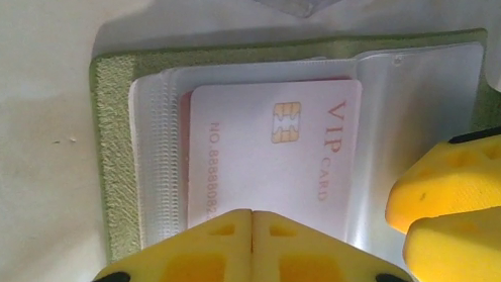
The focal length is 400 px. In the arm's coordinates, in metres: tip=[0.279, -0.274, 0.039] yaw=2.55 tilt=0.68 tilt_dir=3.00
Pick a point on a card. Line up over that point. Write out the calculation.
Card: at (276, 159)
Where the gripper would land: (209, 199)
Offset right in the picture: about 0.020 m
Offset up in the picture: about 0.009 m
Picture right, in the arm's axes = (cos(yaw), sin(yaw)) = (cos(2.55), sin(2.55)) = (-0.830, 0.558)
Picture up, in the arm's axes = (-sin(yaw), cos(yaw)) = (-0.558, -0.830)
Move = offset right * picture right + offset up * picture up = 0.020 * (-0.830, 0.558) + 0.009 * (-0.558, -0.830) = (-0.022, 0.004) m
Goal = tip + move = (0.279, -0.274) + (-0.022, 0.004) = (0.257, -0.270) m
Distance to move = sqrt((-0.022)^2 + 0.004^2) = 0.022 m
Lined up before the move (within 0.02 m)? 0.022 >= 0.02, so no
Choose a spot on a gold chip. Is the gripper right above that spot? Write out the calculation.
Gold chip: at (286, 121)
Where the gripper would land: (209, 199)
Offset right in the picture: about 0.025 m
Offset up in the picture: about 0.019 m
Picture right, in the arm's axes = (cos(yaw), sin(yaw)) = (cos(2.55), sin(2.55)) = (-0.830, 0.558)
Picture up, in the arm's axes = (-sin(yaw), cos(yaw)) = (-0.558, -0.830)
Move = offset right * picture right + offset up * picture up = 0.025 * (-0.830, 0.558) + 0.019 * (-0.558, -0.830) = (-0.031, -0.002) m
Goal = tip + move = (0.279, -0.274) + (-0.031, -0.002) = (0.248, -0.276) m
Distance to move = sqrt((-0.031)^2 + (-0.002)^2) = 0.031 m
Lined up (within 0.02 m)? 0.031 >= 0.02, so no
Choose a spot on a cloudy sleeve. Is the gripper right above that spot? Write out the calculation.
Cloudy sleeve: at (422, 104)
Where the gripper would land: (209, 199)
Offset right in the picture: about 0.106 m
Offset up in the picture: about 0.013 m
Picture right, in the arm's axes = (cos(yaw), sin(yaw)) = (cos(2.55), sin(2.55)) = (-0.830, 0.558)
Picture up, in the arm's axes = (-sin(yaw), cos(yaw)) = (-0.558, -0.830)
Move = offset right * picture right + offset up * picture up = 0.106 * (-0.830, 0.558) + 0.013 * (-0.558, -0.830) = (-0.095, 0.048) m
Goal = tip + move = (0.279, -0.274) + (-0.095, 0.048) = (0.184, -0.226) m
Distance to move = sqrt((-0.095)^2 + 0.048^2) = 0.106 m
Lined up (within 0.02 m)? 0.106 >= 0.02, so no
